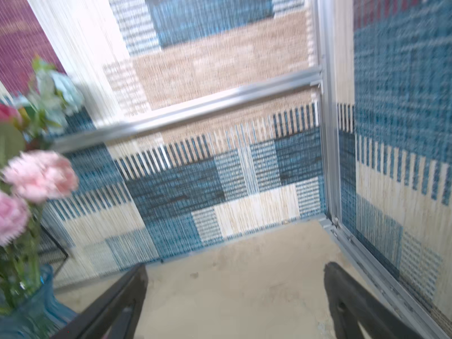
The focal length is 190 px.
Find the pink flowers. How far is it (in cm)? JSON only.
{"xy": [39, 175], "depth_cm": 25.4}
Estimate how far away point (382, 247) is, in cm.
42.6
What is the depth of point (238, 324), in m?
0.384
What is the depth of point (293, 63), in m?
0.452
